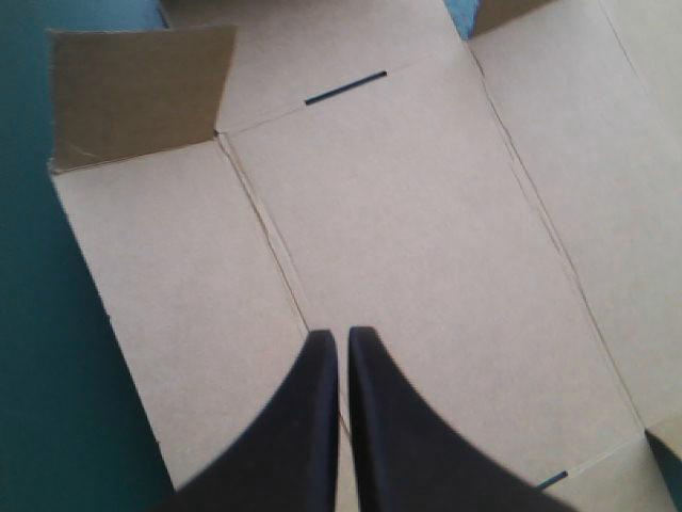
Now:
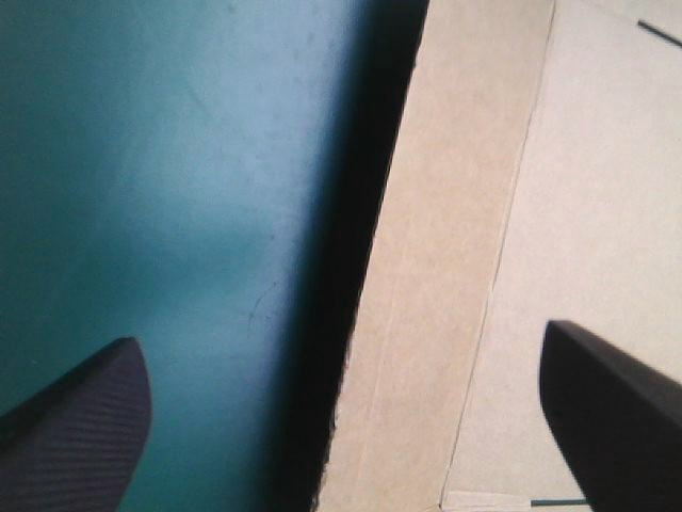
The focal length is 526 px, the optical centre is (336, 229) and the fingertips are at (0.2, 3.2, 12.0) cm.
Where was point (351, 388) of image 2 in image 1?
out of view
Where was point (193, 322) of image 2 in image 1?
out of view
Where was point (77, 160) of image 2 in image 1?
out of view
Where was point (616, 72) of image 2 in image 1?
[315, 150]
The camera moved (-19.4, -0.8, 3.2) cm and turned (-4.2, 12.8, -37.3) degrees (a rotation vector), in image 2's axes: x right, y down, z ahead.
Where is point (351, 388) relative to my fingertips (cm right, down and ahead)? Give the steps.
Same point in image 1: out of view, so can't triangulate
Depth ~ 21.0 cm
Right of the camera = (x - centre x) * depth / focal length = (351 - 336) * 21.0 / 526 = 0.6 cm
Down from the camera = (y - centre y) * depth / focal length = (388 - 229) * 21.0 / 526 = 6.3 cm
Offset = (right, down, depth) - fingertips = (0.6, 6.3, 21.0) - (0.2, 3.2, 12.0) = (0.4, 3.1, 9.0) cm
Between the fingers? no
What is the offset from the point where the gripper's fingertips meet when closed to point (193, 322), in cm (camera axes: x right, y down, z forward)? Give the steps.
Same point in image 1: out of view, so can't triangulate
Depth ~ 21.6 cm
Right of the camera = (x - centre x) * depth / focal length = (193 - 336) * 21.6 / 526 = -5.9 cm
Down from the camera = (y - centre y) * depth / focal length = (322 - 229) * 21.6 / 526 = 3.8 cm
Offset = (right, down, depth) - fingertips = (-5.9, 3.8, 21.6) - (0.2, 3.2, 12.0) = (-6.1, 0.6, 9.6) cm
Between the fingers? no
